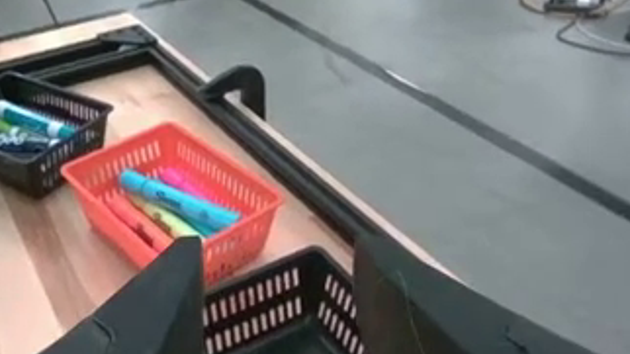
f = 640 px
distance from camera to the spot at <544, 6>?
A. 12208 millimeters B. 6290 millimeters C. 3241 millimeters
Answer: C
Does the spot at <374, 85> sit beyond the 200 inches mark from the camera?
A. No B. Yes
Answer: A
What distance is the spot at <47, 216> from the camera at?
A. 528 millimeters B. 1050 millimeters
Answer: A
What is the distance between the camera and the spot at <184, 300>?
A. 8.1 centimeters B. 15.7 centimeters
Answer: A
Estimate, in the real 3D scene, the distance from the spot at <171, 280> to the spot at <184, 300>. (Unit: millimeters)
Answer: 5 millimeters
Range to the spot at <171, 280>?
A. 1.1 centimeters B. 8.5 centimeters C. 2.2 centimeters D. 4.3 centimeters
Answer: B
